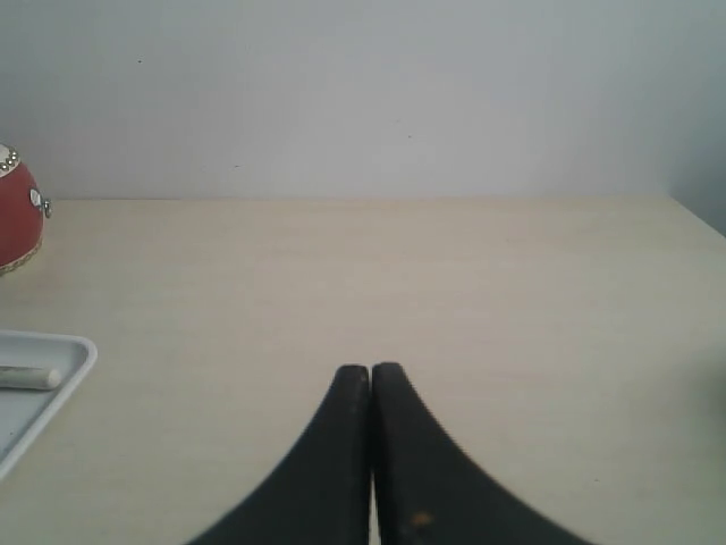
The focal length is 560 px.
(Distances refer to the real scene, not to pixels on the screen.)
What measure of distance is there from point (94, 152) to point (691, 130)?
71.6 cm

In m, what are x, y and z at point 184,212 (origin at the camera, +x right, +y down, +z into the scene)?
(-0.203, -0.043, 0.644)

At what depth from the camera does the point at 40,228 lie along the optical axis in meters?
0.561

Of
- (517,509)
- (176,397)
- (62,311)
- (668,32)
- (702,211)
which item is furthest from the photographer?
(702,211)

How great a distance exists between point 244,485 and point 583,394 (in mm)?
240

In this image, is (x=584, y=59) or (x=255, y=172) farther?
(x=255, y=172)

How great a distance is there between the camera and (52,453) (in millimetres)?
344

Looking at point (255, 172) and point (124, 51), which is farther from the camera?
point (255, 172)

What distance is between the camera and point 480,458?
1.145 ft

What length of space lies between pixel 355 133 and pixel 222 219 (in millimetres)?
187

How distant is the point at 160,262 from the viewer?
54.3 cm

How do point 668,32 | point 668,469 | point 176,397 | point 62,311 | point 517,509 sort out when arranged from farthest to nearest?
point 668,32 → point 62,311 → point 176,397 → point 668,469 → point 517,509

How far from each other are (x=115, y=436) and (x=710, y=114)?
2.301ft

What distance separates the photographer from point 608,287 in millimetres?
527

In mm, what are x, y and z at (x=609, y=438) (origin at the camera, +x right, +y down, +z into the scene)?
(161, 122, 367)

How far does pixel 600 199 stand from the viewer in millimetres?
711

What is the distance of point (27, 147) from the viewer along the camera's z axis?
677 millimetres

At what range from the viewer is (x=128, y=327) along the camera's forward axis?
1.487 ft

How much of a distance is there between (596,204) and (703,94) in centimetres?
16.8

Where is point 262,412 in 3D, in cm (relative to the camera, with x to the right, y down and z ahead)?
(-6.6, 10.9, 37.7)

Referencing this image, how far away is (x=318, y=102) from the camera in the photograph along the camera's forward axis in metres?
0.653

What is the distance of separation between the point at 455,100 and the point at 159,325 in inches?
16.06

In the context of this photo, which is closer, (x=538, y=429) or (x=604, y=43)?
(x=538, y=429)
